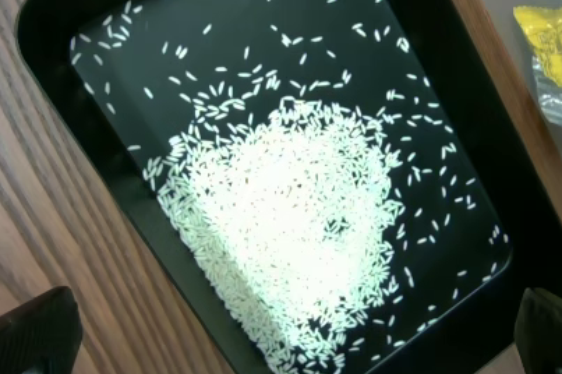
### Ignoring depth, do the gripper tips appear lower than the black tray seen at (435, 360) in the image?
No.

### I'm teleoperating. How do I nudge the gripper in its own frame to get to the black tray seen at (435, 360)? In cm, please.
right by 7.7, then down by 14.7, then forward by 10.7

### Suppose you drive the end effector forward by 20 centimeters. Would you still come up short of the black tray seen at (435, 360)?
No.

